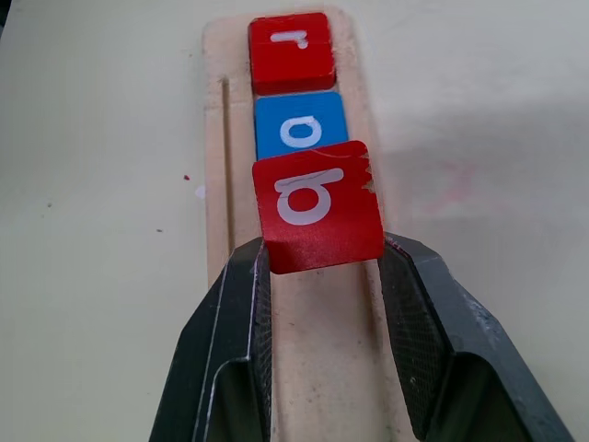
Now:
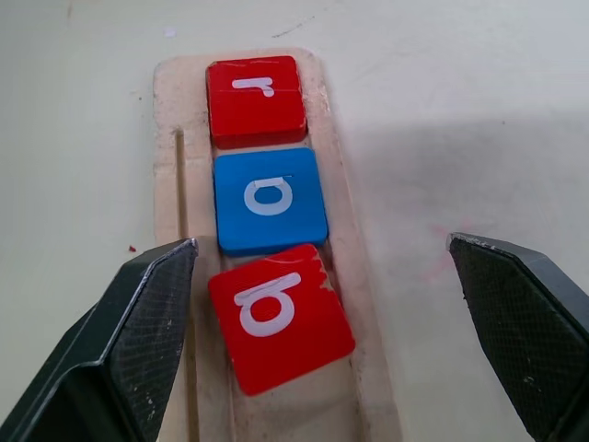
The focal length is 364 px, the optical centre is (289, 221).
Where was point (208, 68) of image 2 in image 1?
[250, 24]
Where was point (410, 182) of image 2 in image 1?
[427, 124]
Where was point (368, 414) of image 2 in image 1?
[379, 307]
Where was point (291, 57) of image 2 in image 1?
[323, 14]
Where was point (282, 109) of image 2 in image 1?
[314, 59]
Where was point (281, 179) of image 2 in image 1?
[312, 117]
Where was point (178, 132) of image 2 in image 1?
[224, 80]
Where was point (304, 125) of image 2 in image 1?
[332, 73]
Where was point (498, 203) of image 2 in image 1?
[506, 143]
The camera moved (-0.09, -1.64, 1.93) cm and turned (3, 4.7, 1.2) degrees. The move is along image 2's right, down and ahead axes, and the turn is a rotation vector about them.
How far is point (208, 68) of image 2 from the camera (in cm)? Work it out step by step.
Same point in image 1: (250, 24)
Lens distortion: small
Corrected for the turn = (250, 24) rotated by (-3, -4.7, -1.2) degrees = (217, 47)
Shift in y = 47 - 68 = -21 px
Pixels from centre = 47 - 221 = -174 px
Depth = (focal length · move down - pixels from centre · move ahead) / shift = (364 · (-1.64) - (-174) · 1.93) / (-21) = (-596.96 - (-335.82)) / (-21) = -261.14 / (-21) = 12.4 cm
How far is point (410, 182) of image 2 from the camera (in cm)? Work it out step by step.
Same point in image 1: (427, 124)
Lens distortion: small
Corrected for the turn = (427, 124) rotated by (-3, -4.7, -1.2) degrees = (391, 144)
Shift in y = 144 - 182 = -38 px
Pixels from centre = 144 - 221 = -77 px
Depth = (focal length · move down - pixels from centre · move ahead) / shift = (364 · (-1.64) - (-77) · 1.93) / (-38) = (-596.96 - (-148.61)) / (-38) = -448.35 / (-38) = 11.8 cm
